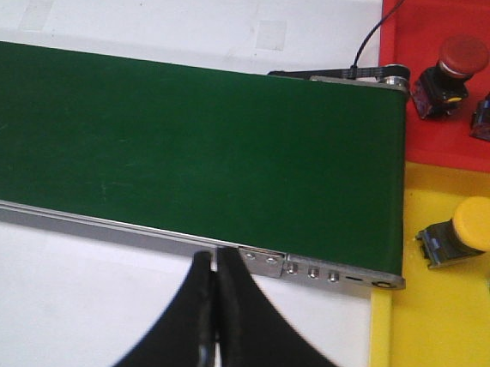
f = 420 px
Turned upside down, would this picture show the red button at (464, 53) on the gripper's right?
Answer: No
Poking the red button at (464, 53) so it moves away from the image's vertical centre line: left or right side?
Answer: Left
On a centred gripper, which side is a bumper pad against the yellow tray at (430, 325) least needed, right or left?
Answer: Left
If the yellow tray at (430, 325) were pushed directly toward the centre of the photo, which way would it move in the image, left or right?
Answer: Left
